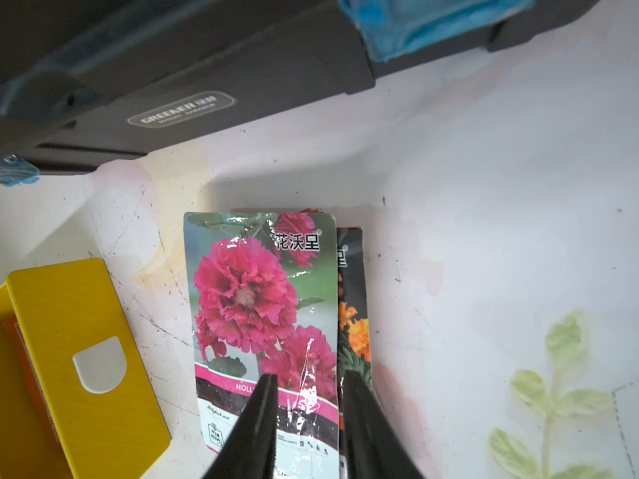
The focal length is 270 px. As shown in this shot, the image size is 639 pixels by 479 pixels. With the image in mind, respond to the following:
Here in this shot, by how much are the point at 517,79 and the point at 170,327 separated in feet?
0.956

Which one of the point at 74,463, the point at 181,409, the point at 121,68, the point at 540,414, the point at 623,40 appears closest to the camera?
the point at 121,68

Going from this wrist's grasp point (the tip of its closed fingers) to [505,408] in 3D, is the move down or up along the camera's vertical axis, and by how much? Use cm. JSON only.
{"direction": "down", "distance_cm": 3.7}

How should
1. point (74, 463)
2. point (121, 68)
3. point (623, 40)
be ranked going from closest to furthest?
point (121, 68)
point (623, 40)
point (74, 463)

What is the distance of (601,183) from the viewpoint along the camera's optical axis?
0.424 ft

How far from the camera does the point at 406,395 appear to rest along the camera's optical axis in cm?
17.1

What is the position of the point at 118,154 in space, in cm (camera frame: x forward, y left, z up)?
(19.4, 15.2, 6.0)

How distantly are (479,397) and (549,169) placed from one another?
119 mm

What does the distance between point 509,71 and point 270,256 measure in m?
0.151

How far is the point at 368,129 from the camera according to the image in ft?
0.521

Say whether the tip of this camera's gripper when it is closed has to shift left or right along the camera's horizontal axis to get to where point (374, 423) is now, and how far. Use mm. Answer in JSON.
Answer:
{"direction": "right", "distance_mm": 18}

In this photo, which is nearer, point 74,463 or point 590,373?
point 590,373

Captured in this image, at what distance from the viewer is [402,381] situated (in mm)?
171

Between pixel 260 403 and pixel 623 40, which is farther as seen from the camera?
pixel 623 40

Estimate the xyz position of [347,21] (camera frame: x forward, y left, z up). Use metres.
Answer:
(0.084, -0.009, 0.064)

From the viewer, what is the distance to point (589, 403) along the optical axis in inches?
5.56

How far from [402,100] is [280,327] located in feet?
0.463

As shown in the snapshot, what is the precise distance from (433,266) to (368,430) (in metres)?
0.107

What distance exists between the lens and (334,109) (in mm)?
164

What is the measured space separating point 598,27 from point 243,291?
0.212 meters

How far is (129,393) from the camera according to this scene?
23.5 centimetres

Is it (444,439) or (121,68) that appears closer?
(121,68)

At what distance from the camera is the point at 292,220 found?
0.150m

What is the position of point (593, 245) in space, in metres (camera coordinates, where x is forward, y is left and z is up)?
(0.133, -0.129, -0.002)

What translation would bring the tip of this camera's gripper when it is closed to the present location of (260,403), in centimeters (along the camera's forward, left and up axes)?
(-1.8, 1.3, 0.5)

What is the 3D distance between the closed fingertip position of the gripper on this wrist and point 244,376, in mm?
102

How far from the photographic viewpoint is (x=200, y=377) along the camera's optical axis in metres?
0.195
